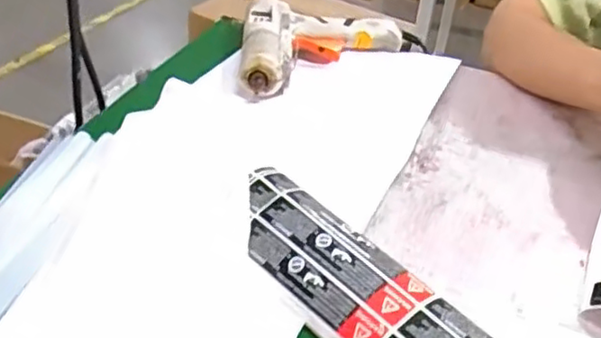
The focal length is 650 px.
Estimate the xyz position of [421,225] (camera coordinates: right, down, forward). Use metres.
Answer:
(0.082, 0.039, 0.439)

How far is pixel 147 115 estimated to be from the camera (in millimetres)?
487

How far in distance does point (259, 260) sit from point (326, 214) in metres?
0.056

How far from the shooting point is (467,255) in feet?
1.375

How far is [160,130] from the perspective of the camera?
0.481m

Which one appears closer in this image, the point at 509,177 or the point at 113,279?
the point at 113,279

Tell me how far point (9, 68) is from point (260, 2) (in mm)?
1787

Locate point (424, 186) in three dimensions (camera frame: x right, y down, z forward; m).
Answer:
(0.093, 0.013, 0.480)

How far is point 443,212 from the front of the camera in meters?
0.448

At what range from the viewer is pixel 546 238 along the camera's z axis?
0.437 m

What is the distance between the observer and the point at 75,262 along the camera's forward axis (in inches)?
15.28

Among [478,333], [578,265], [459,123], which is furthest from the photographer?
[459,123]

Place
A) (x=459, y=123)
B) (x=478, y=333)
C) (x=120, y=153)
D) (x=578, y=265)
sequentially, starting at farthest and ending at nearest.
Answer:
(x=459, y=123)
(x=120, y=153)
(x=578, y=265)
(x=478, y=333)

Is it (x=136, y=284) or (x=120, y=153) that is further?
(x=120, y=153)

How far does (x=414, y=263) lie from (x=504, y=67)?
0.329 metres

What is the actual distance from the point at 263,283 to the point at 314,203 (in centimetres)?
7.2

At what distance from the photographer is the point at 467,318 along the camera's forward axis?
376mm

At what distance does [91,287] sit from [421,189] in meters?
0.237

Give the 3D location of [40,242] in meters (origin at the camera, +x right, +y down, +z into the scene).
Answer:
(-0.154, 0.044, 0.394)

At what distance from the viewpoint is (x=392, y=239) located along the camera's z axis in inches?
16.84

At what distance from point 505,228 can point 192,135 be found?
235mm

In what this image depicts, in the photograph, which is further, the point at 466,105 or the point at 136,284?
the point at 466,105

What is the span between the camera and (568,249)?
43.0 cm
